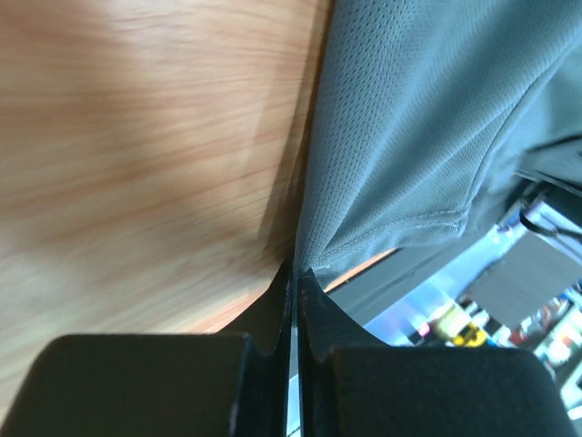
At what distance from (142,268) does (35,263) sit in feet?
0.085

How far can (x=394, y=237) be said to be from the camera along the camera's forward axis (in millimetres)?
204

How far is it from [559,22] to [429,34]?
0.215ft

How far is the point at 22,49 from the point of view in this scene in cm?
4.9

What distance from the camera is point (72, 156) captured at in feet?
0.208

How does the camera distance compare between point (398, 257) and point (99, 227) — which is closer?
point (99, 227)

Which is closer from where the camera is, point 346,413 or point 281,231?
point 346,413

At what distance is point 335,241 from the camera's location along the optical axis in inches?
6.12

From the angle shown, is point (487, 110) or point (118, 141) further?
point (487, 110)

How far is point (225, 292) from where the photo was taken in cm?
13.4

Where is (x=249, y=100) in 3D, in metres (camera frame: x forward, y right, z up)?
(0.080, -0.011, 0.027)

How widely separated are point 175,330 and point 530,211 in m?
0.394

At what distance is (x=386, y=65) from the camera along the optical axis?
101 millimetres

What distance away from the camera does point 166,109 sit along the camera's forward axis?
0.225 ft

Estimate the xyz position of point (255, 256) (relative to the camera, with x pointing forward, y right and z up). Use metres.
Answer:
(0.129, -0.015, -0.013)

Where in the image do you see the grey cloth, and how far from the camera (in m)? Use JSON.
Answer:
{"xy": [409, 127], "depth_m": 0.138}

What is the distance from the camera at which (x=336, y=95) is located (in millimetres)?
96

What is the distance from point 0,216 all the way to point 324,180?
85mm
